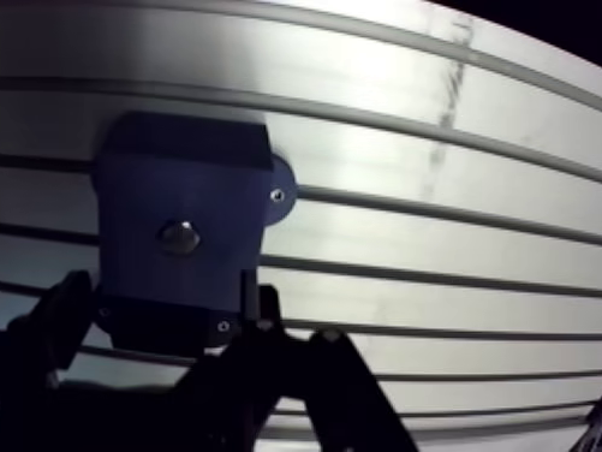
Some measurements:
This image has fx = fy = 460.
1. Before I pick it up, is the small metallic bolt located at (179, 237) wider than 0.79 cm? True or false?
True.
